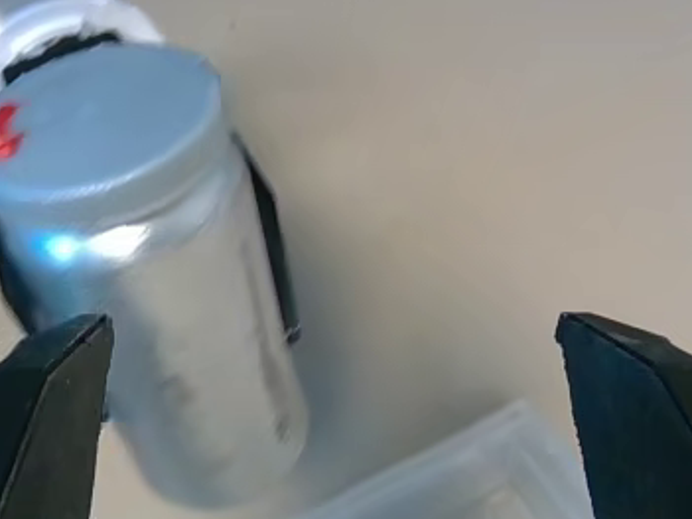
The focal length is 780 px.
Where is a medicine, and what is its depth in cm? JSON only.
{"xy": [107, 168], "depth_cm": 14.2}
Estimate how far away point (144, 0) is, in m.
0.599
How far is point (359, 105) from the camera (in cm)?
46.4
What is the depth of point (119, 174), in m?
0.141
